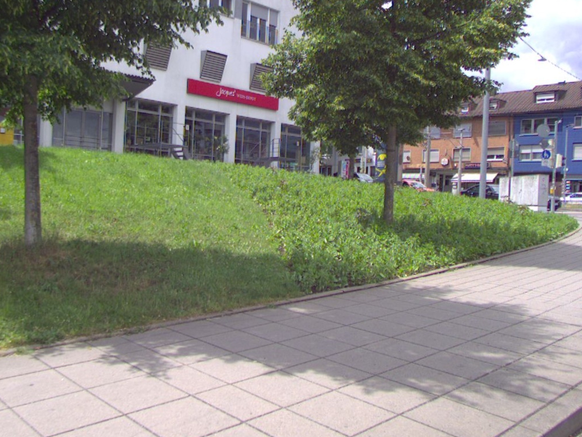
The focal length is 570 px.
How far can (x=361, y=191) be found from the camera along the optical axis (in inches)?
694

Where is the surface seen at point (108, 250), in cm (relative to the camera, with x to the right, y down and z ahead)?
(-247, 42, 753)

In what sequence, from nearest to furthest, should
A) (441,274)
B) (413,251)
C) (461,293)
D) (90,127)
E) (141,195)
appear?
(461,293) → (441,274) → (413,251) → (141,195) → (90,127)

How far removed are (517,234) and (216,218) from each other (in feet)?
22.3

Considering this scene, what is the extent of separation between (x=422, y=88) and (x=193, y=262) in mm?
7427

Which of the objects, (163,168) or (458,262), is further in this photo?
(163,168)

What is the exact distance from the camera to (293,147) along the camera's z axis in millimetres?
33672

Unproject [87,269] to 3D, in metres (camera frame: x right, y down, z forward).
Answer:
(-2.41, 0.59, 6.57)

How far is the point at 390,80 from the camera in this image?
449 inches

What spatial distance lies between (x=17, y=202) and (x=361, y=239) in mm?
6489

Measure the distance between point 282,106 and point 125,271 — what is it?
99.8 ft

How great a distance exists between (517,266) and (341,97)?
4263mm

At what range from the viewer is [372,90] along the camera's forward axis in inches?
452

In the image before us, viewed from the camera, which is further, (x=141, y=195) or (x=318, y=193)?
(x=318, y=193)

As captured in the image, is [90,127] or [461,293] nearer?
[461,293]

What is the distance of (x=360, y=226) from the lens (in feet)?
37.9

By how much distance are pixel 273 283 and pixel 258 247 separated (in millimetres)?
1935

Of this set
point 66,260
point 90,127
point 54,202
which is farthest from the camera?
point 90,127

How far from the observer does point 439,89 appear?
43.6ft

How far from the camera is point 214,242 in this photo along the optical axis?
351 inches

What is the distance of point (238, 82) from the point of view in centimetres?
3342

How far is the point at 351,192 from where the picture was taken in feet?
54.9

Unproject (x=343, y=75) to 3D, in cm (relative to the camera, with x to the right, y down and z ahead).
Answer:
(104, -277, 1170)
